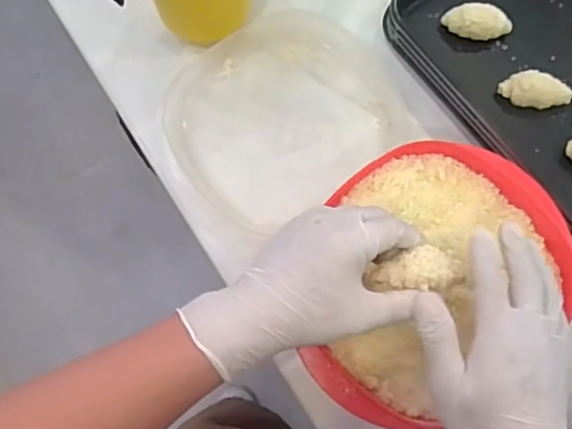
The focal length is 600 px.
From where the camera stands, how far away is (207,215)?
594 millimetres

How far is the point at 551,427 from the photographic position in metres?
0.373

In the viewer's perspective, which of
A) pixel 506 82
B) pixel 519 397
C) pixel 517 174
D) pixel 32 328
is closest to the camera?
pixel 519 397

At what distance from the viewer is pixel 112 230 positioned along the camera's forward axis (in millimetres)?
1615

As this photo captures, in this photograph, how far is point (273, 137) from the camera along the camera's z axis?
0.611 metres

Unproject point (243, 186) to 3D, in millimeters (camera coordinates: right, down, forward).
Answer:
(-42, -28, 599)

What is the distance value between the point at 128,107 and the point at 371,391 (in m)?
0.366

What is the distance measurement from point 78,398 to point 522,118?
18.11 inches

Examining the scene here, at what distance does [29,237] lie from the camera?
161.9 centimetres

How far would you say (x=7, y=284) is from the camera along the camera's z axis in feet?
5.273

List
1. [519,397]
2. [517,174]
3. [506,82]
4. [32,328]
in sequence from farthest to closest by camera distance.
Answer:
[32,328] > [506,82] > [517,174] > [519,397]

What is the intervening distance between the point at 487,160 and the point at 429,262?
6.01 inches

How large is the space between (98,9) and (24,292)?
1.159 m

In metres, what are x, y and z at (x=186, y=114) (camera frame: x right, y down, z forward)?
(-0.099, -0.099, 0.599)

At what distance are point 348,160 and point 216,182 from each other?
0.436 ft

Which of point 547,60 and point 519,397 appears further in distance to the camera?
point 547,60

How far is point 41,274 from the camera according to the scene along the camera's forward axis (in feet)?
5.296

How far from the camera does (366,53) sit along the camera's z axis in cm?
62.7

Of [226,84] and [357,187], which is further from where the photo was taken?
[226,84]

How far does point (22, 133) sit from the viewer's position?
1.680 meters

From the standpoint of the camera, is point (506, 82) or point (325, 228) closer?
point (325, 228)

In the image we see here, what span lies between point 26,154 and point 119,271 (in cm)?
40.8

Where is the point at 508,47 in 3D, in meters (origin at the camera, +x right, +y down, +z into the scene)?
(0.224, -0.168, 0.595)
